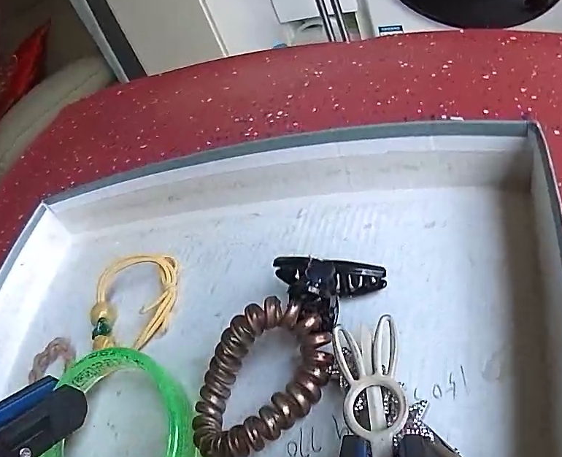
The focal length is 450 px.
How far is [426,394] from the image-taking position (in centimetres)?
13.0

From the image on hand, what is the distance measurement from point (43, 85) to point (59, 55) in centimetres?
33.4

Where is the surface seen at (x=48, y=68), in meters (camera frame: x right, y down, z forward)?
(-0.819, -0.592, 1.346)

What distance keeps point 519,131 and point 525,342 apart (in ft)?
0.280

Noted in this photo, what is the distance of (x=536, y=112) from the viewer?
21.4cm

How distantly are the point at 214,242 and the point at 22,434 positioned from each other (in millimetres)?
125

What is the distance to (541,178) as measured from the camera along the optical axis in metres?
0.142

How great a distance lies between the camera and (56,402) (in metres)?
0.155

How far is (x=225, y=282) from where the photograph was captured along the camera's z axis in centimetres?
19.9

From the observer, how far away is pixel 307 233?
201 millimetres

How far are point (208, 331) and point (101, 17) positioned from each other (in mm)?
1158

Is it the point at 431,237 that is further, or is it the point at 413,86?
the point at 413,86

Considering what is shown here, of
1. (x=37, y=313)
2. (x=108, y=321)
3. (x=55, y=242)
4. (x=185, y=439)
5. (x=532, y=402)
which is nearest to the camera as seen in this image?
(x=532, y=402)

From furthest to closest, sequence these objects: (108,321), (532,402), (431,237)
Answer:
(108,321) → (431,237) → (532,402)

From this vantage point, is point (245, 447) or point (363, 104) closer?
point (245, 447)

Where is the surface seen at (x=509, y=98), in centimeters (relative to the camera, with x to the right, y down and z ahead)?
(12.6, -8.2, 23.0)

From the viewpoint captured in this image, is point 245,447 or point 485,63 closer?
point 245,447

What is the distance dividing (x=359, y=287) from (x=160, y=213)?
0.139 m

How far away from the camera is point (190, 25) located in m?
1.000

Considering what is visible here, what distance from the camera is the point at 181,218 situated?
24.7cm

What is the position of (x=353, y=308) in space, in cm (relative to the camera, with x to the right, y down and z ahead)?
(2.7, 3.0, 16.4)

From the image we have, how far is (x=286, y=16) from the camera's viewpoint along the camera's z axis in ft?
4.035

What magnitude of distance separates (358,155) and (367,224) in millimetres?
31
